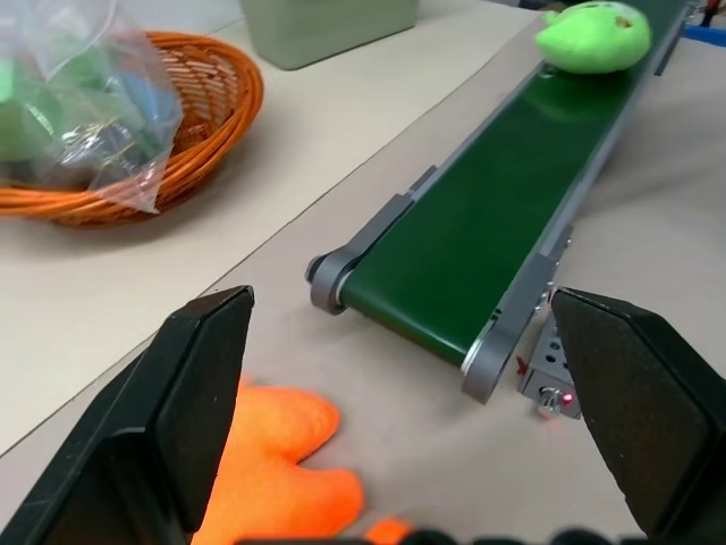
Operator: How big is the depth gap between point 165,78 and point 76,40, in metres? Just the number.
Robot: 0.063
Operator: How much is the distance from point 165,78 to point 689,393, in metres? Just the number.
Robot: 0.425
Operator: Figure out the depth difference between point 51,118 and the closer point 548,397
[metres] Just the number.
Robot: 0.054
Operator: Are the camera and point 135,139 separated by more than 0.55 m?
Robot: No.
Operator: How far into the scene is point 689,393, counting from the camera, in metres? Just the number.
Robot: 0.063
